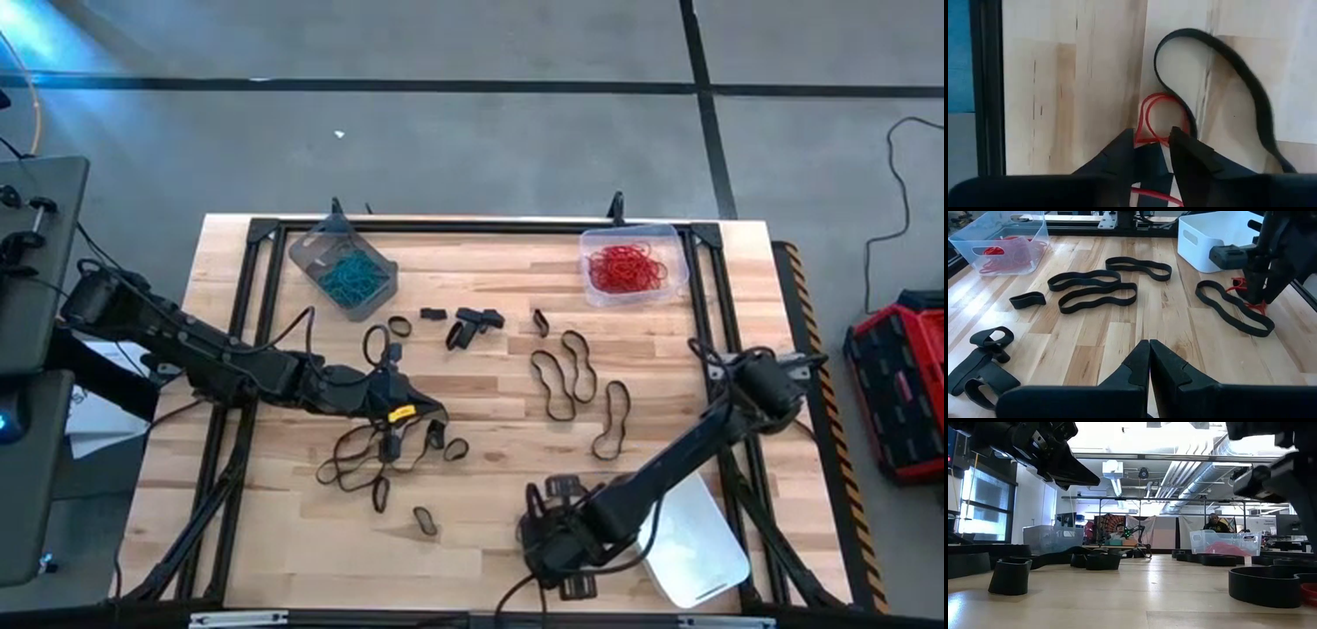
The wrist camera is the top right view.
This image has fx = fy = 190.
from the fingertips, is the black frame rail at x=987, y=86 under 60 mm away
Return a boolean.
false
